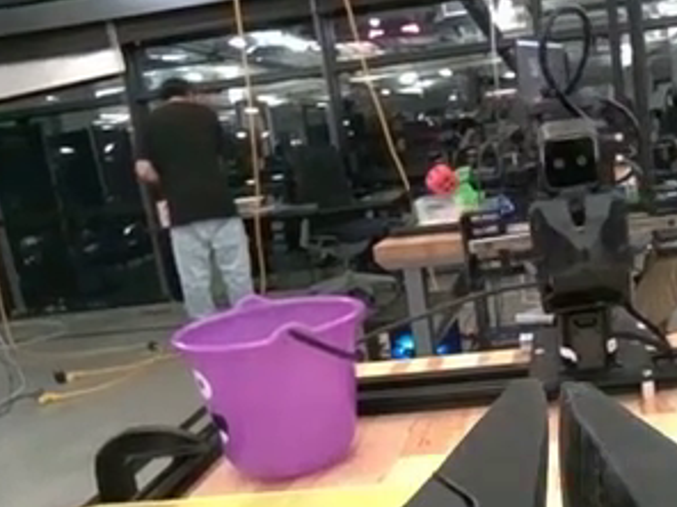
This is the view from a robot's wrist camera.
> Distance of point [389, 348] relative to point [108, 129] in cm? No need to be exact. Don't use digits.
three hundred forty-four centimetres
> Is point [131, 341] more than 970 centimetres from where the picture was taken?
nope
> Point [389, 348] or point [476, 3], which one's closer?
point [389, 348]
> Find the distance between point [108, 129] and the camera. Report lengths in cm. No need to be exact. Don't use digits.
five hundred thirty-eight centimetres
> What's the depth to point [538, 240] in cm? No need to be exact. Don't use digits.
fifty-six centimetres
